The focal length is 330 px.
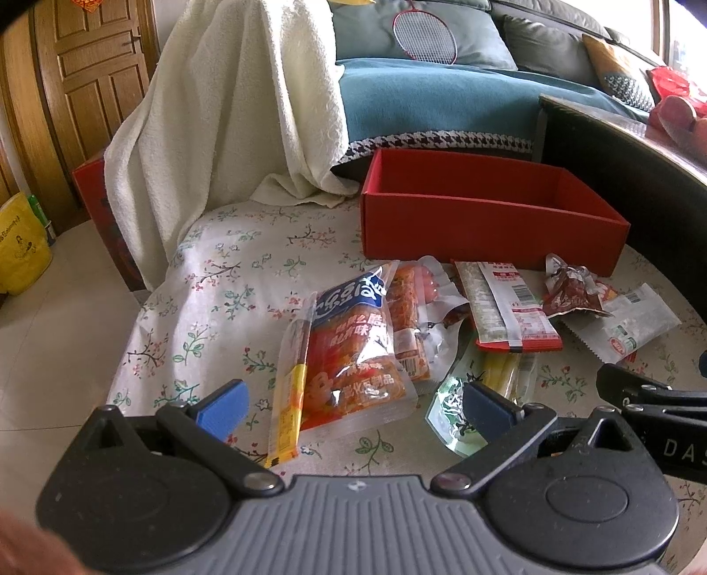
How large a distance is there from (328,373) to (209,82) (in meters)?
0.39

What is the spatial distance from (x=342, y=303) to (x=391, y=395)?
0.08 meters

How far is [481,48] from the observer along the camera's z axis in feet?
2.59

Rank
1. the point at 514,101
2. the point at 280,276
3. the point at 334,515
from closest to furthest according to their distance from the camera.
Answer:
the point at 334,515 → the point at 280,276 → the point at 514,101

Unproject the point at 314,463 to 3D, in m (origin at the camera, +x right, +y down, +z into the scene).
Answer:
(-0.026, 0.095, 0.184)

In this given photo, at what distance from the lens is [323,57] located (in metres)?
0.32

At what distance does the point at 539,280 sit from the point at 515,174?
0.694 feet

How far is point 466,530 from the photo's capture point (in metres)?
0.04

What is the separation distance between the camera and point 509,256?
1.006 ft

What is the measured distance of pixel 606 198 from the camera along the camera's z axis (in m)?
0.36

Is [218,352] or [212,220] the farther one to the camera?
[212,220]

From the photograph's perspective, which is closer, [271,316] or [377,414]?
[377,414]

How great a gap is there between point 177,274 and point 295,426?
23.3cm

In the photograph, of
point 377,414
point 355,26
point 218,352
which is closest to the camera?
point 377,414

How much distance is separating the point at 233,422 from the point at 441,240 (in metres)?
0.26

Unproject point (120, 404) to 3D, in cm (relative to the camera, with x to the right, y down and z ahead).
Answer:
(-20.6, 8.5, 22.5)

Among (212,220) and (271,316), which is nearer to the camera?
(271,316)

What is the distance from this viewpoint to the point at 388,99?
15.16 inches

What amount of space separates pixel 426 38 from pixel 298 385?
1048mm

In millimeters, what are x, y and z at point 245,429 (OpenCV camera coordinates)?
(-75, 82, 203)

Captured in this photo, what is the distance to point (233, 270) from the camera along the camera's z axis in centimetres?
32.5

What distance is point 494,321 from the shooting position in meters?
0.21

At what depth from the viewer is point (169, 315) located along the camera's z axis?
0.28 meters
